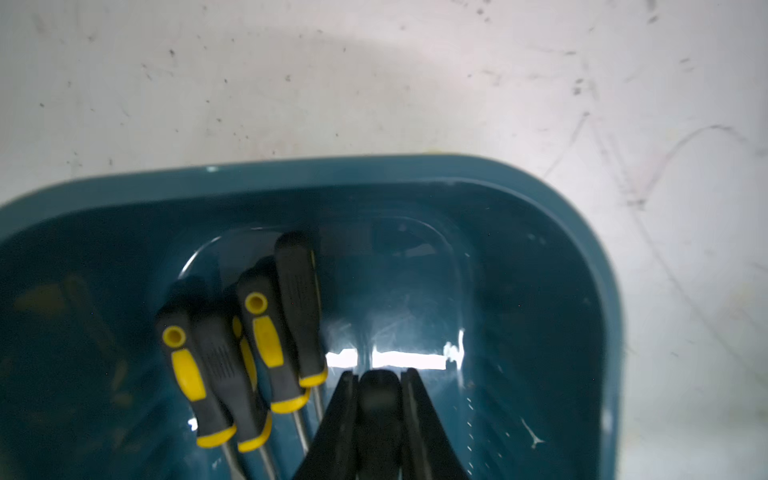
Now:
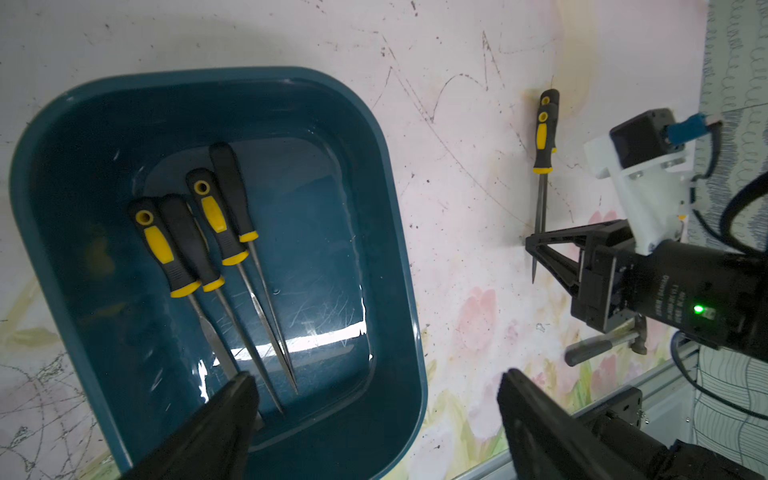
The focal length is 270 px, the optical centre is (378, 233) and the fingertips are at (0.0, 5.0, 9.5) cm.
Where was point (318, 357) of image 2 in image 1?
out of view
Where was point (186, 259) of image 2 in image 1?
[222, 397]
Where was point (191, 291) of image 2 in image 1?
[225, 438]
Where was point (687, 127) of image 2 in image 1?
out of view
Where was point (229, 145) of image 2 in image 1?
[307, 237]
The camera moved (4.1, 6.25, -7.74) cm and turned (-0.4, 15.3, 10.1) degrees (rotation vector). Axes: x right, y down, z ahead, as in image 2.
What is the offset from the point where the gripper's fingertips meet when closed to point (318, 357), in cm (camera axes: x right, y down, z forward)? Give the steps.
Match in image 1: out of view, so can't triangulate
Depth by eye ≈ 22.4 cm
Right of the camera ≈ -5.0 cm
Down from the camera ≈ 9.7 cm
From the fingertips = (right, down, depth) − fingertips = (-5.0, 9.7, 22.4) − (0.0, 5.0, 9.5) = (-5.0, 4.7, 12.9) cm
If I closed now, would that point be between the fingertips? no
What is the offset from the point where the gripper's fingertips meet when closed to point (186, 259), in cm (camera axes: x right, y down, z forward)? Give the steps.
Match in image 1: (222, 397)
Lens distortion: small
Without the rotation = (222, 397) rotated by (0.4, -15.3, -10.1) degrees = (149, 465)
Disparity in y = 465 − 259 = 206 px
Pixels from centre = 465 − 233 = 232 px
Depth = (focal length × move down − pixels from centre × move ahead) ÷ disparity = (270 × 6.25 − 232 × (-7.74)) ÷ 206 = (1687.5 − (-1795.68)) ÷ 206 = 3483.18 ÷ 206 = 16.9 cm
Right of the camera ≈ -12.1 cm
Down from the camera ≈ 1.5 cm
From the fingertips = (right, down, depth) − fingertips = (-12.1, 1.5, 16.9) − (0.0, 5.0, 9.5) = (-12.1, -3.5, 7.4) cm
If I closed now, would that point be between the fingertips? no
